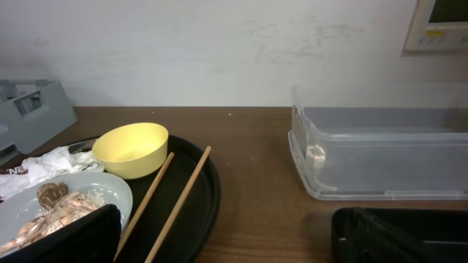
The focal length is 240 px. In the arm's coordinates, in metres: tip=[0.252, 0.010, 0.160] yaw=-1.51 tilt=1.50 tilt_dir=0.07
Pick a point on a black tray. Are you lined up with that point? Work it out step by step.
Black tray: at (186, 238)
Going straight down, the gripper lands: below the picture
Offset right in the picture ~ -0.062 m
Offset up in the picture ~ 0.119 m
Picture right, in the arm's axes = (cos(yaw), sin(yaw)) = (cos(-1.51), sin(-1.51)) = (0.061, -0.998)
Picture up, in the arm's axes = (-sin(yaw), cos(yaw)) = (0.998, 0.061)
Move = offset right * picture right + offset up * picture up = -0.062 * (0.061, -0.998) + 0.119 * (0.998, 0.061) = (0.115, 0.069) m
Target = tip + move = (0.252, 0.010) + (0.115, 0.069) = (0.367, 0.079) m
Length of the move = sqrt(0.115**2 + 0.069**2) = 0.134 m
Lined up (within 0.02 m)? 0.134 >= 0.02, so no
